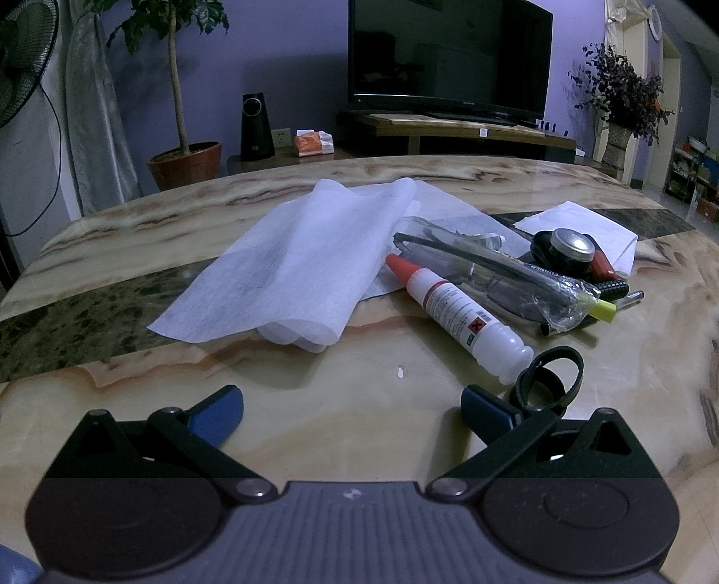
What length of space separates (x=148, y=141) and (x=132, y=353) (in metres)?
1.33

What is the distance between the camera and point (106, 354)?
179mm

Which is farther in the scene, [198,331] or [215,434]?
[198,331]

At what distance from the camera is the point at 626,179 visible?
63.59 inches

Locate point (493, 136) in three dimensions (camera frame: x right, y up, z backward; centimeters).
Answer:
(56.7, 70.6, -114.2)

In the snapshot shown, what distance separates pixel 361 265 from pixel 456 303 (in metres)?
0.06

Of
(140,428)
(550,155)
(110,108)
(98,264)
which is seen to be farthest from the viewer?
(550,155)

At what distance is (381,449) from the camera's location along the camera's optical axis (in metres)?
0.14

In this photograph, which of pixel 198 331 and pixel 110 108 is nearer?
pixel 198 331

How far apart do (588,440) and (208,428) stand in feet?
0.40

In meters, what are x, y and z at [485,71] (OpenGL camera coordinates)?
(0.577, 1.045, -1.103)

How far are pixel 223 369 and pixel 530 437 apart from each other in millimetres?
156

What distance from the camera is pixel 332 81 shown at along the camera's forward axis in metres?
1.19

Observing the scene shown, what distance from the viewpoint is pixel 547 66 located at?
113.4 centimetres

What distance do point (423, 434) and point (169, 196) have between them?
483mm

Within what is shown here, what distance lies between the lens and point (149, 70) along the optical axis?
88.9 cm

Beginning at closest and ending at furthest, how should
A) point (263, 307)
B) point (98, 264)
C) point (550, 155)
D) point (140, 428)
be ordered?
point (140, 428)
point (263, 307)
point (98, 264)
point (550, 155)

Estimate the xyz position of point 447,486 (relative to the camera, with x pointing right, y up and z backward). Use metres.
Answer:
(0.019, -0.036, -0.060)

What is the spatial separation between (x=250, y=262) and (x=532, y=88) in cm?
171.6

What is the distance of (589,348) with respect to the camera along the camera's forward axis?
0.602 feet

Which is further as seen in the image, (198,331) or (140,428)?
(198,331)

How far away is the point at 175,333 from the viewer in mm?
196

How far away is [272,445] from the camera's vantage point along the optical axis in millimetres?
140
